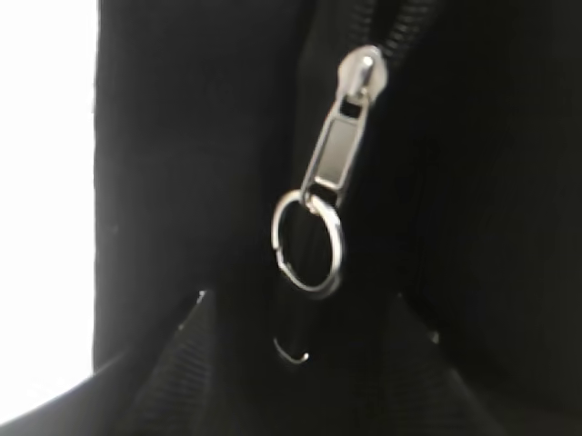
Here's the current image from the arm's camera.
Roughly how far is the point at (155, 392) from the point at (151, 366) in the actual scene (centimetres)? 0.8 cm
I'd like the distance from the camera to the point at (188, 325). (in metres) 0.095 m
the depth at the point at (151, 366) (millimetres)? 80 mm
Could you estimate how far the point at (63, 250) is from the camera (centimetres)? 22.3 cm
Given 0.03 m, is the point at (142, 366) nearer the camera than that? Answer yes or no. No
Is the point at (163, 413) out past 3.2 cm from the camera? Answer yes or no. Yes
